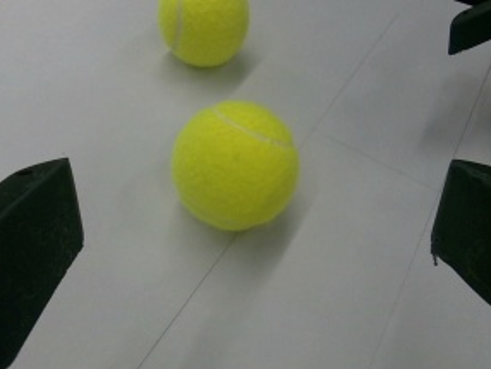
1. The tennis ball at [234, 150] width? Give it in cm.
Around 6.1 centimetres across.
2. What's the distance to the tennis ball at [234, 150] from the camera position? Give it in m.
Approximately 0.167 metres.
